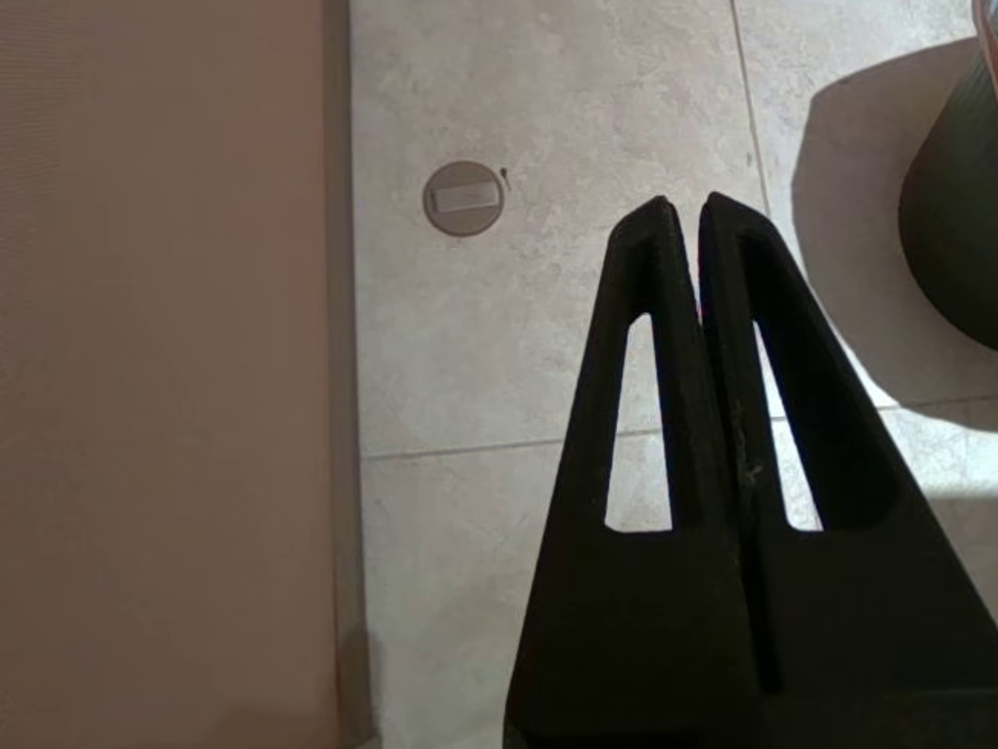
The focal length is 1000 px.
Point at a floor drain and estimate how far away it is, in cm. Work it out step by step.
Position in the image: (467, 190)
Opposite edges: (424, 199), (502, 199)
Apparent size = 502 − 424 = 78 px
Physical size ≈ 5.7 cm
Distance from the camera = focal length × physical size ÷ apparent size = 1000 × 5.7 ÷ 78 = 73.1 cm
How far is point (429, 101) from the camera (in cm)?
75.7
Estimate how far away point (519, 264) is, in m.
0.711
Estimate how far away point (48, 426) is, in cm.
31.6
